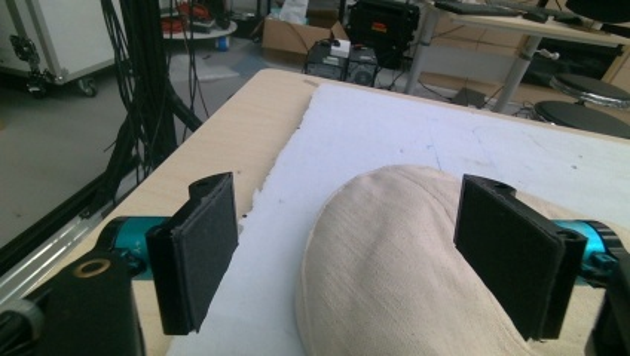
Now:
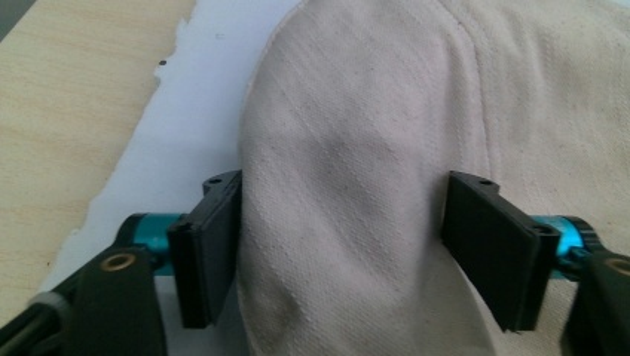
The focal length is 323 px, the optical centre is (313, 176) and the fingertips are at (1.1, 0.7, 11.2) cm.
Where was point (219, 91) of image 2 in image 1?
[282, 237]
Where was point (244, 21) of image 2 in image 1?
[297, 193]
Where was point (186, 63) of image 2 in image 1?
[259, 217]
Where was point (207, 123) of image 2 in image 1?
[274, 258]
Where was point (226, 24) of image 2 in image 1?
[285, 194]
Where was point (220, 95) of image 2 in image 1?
[283, 240]
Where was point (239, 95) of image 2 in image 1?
[297, 239]
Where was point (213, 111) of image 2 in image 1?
[278, 250]
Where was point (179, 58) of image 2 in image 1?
[254, 214]
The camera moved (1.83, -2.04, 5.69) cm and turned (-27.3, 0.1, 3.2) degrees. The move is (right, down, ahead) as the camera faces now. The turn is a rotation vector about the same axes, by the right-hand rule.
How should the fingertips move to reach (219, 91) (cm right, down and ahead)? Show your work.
Match in image 1: (282, 237)
Lens distortion: small
With the camera's turn undone = (282, 237) rotated by (27.3, -0.1, -3.2) degrees = (280, 82)
Disparity in x = 280 - 219 = 61 px
Pixels from centre = 280 - 313 = -33 px
Depth = (focal length * move right - pixels from centre * move ahead) / disparity = (323 * 1.83 - (-33) * 5.69) / 61 = (591.09 - (-187.77)) / 61 = 778.86 / 61 = 12.8 cm
Right of the camera = (x - centre x) * depth / focal length = (219 - 313) * 12.8 / 323 = -3.7 cm
Down from the camera = (y - centre y) * depth / focal length = (91 - 176) * 12.8 / 323 = -3.4 cm
Offset = (right, down, depth) - fingertips = (-3.7, -3.4, 12.8) - (1.1, 0.7, 11.2) = (-4.8, -4.1, 1.6) cm
Between the fingers? no
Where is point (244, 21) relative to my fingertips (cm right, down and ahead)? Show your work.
Match in image 1: (297, 193)
Lens distortion: small
With the camera's turn undone = (297, 193) rotated by (27.3, -0.1, -3.2) degrees = (291, 31)
Disparity in x = 291 - 244 = 47 px
Pixels from centre = 291 - 313 = -22 px
Depth = (focal length * move right - pixels from centre * move ahead) / disparity = (323 * 1.83 - (-22) * 5.69) / 47 = (591.09 - (-125.18)) / 47 = 716.27 / 47 = 15.2 cm
Right of the camera = (x - centre x) * depth / focal length = (244 - 313) * 15.2 / 323 = -3.2 cm
Down from the camera = (y - centre y) * depth / focal length = (21 - 176) * 15.2 / 323 = -7.3 cm
Offset = (right, down, depth) - fingertips = (-3.2, -7.3, 15.2) - (1.1, 0.7, 11.2) = (-4.3, -8.0, 4.0) cm
Between the fingers? no
